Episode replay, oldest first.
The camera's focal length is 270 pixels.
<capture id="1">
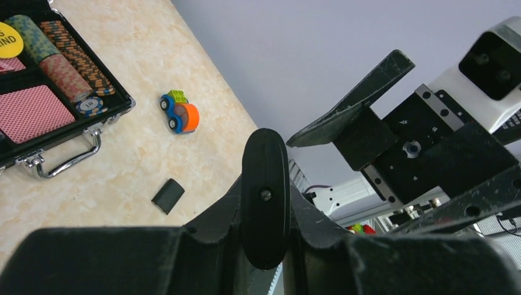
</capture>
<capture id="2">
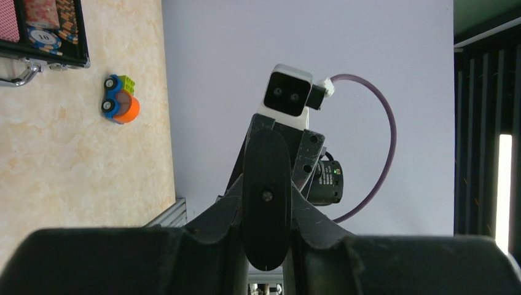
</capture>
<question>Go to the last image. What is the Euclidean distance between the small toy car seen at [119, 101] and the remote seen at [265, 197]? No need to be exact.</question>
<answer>Roughly 55 centimetres.</answer>
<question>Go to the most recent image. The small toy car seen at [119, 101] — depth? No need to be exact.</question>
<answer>Roughly 54 centimetres.</answer>
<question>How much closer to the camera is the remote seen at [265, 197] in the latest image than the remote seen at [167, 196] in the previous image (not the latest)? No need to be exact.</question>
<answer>41 centimetres.</answer>
